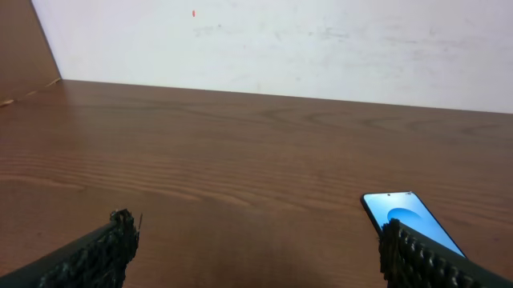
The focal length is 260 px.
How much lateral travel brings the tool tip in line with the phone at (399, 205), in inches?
Right 6.8 inches.
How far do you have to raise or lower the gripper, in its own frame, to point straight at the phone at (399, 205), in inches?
Down 5.3 inches.
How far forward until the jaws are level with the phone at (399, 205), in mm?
183 millimeters.
